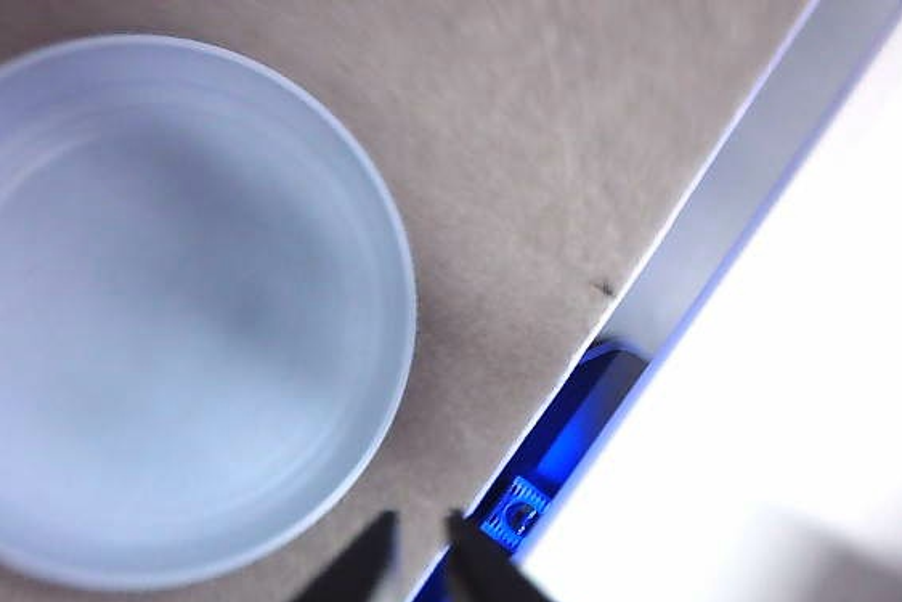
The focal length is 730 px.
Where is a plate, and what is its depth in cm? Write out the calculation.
Position in the image: (158, 297)
Opposite edges: (157, 36), (157, 586)
Apparent size = 586 − 36 = 550 px
Physical size ≈ 19.6 cm
Distance = focal length × physical size ÷ apparent size = 730 × 19.6 ÷ 550 = 26.0 cm
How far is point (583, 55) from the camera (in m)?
0.288
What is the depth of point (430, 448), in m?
0.282
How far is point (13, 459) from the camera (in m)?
0.270
